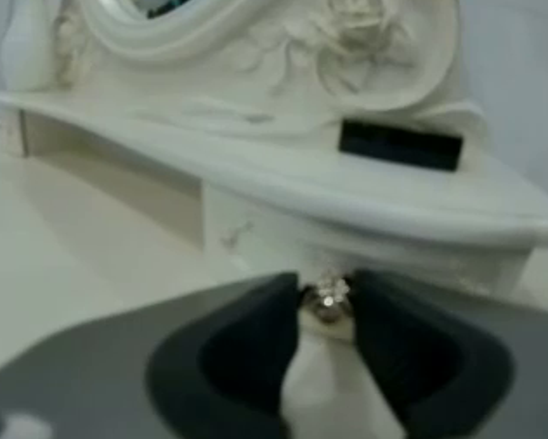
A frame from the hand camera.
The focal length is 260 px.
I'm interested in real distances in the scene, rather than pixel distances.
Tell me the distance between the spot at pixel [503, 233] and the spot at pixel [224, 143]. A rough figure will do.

Approximately 130 millimeters.

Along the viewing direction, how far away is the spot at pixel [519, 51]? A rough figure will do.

Somewhere near 144 millimeters.

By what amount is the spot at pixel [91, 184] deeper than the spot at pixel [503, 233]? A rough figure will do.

The spot at pixel [91, 184] is 212 millimeters farther back.

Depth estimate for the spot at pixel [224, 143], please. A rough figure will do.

The camera is 133 millimeters from the spot at pixel [224, 143].

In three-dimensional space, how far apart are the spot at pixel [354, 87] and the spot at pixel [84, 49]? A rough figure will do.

It's about 440 millimeters.

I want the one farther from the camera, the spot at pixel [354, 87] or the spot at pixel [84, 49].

The spot at pixel [84, 49] is further.

